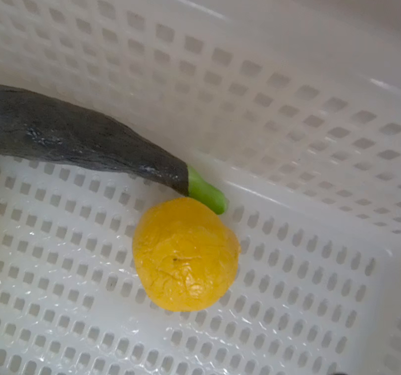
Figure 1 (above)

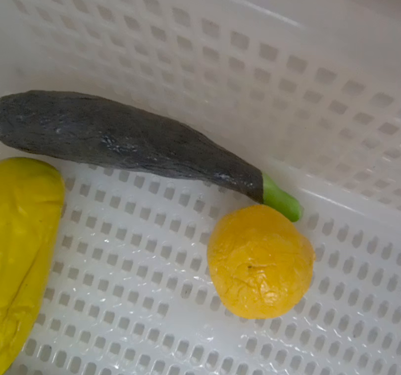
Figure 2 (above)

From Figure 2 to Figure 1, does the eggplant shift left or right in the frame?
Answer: Left.
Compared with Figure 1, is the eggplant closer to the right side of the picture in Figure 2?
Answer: Yes.
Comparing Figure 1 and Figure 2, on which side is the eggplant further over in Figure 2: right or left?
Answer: Right.
